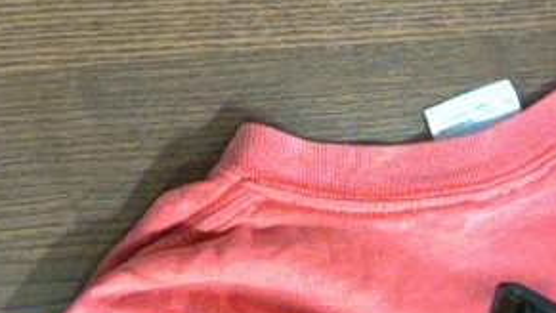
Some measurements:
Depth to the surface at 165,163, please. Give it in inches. 8.2
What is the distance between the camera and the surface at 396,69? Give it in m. 0.224
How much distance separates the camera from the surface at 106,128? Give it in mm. 203
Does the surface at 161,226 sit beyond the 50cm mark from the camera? No
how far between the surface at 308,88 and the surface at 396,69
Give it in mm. 32
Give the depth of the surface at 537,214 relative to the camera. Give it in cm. 23.5
